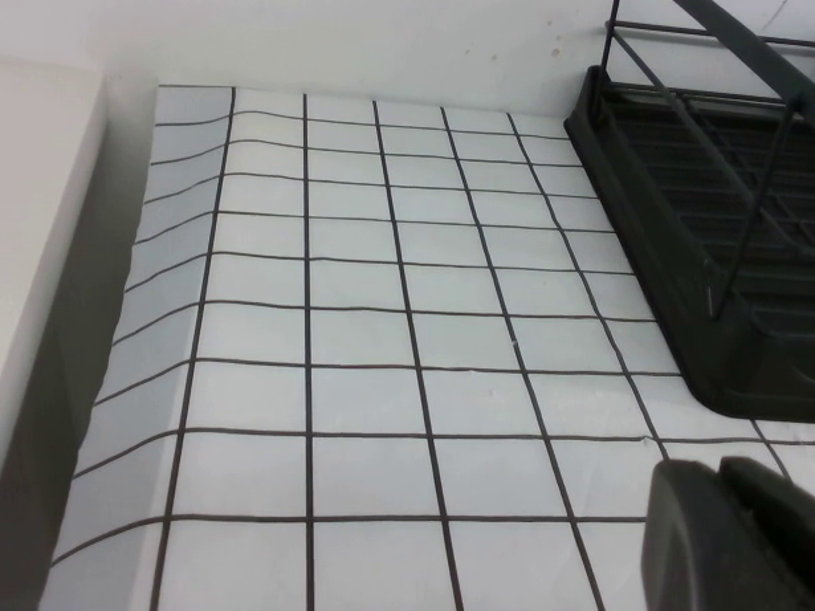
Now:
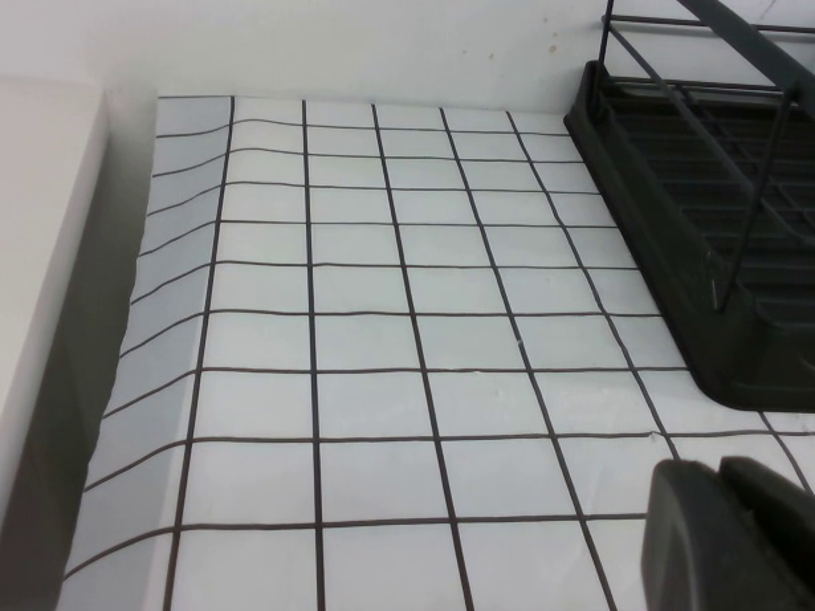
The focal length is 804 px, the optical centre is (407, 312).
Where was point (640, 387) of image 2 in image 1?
[633, 392]
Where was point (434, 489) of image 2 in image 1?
[425, 487]
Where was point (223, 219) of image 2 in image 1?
[220, 209]
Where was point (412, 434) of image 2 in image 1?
[406, 431]
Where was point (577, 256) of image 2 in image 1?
[573, 259]
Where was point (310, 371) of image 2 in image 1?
[305, 365]
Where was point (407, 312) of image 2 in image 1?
[403, 309]
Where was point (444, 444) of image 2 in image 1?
[437, 442]
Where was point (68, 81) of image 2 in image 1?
[68, 66]
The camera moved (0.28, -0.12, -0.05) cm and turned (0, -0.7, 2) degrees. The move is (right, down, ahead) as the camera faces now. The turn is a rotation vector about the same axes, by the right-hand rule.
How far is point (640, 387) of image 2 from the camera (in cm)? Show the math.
In image 1: (633, 392)
Lens distortion: small
With the camera's turn undone = (633, 392) rotated by (0, 0.7, -2) degrees = (646, 384)
Shift in x = 646 - 640 = 6 px, too small to triangulate
Estimated depth ~ 35.6 cm
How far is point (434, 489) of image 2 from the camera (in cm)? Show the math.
In image 1: (425, 487)
Lens distortion: small
With the camera's turn undone = (425, 487) rotated by (0, 0.7, -2) degrees = (441, 486)
Shift in x = 441 - 434 = 7 px, too small to triangulate
Estimated depth ~ 29.8 cm
